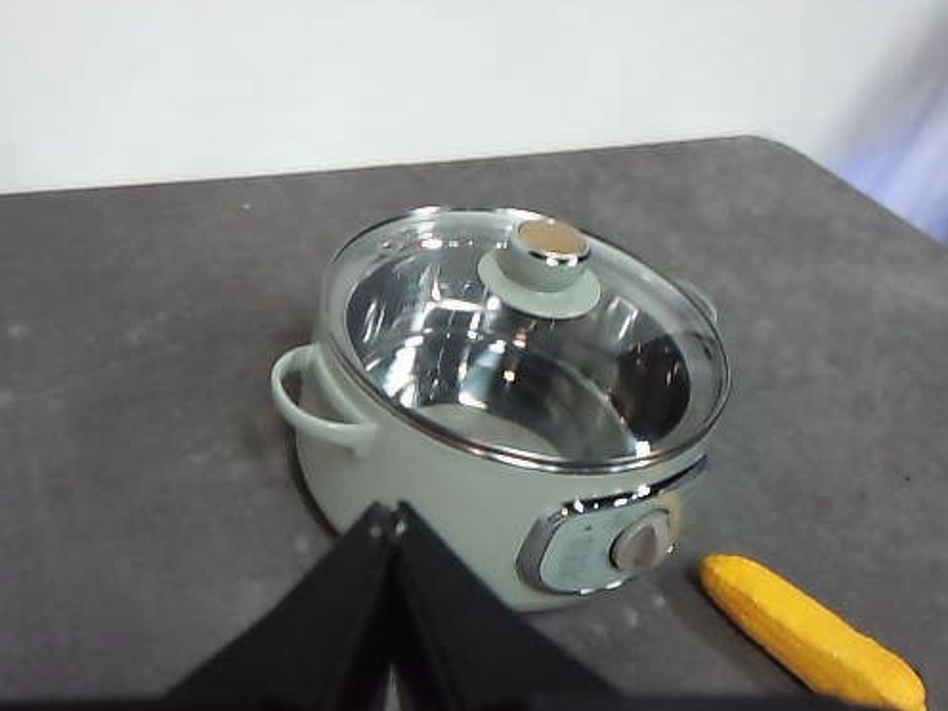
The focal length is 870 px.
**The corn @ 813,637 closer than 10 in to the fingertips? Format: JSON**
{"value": false}

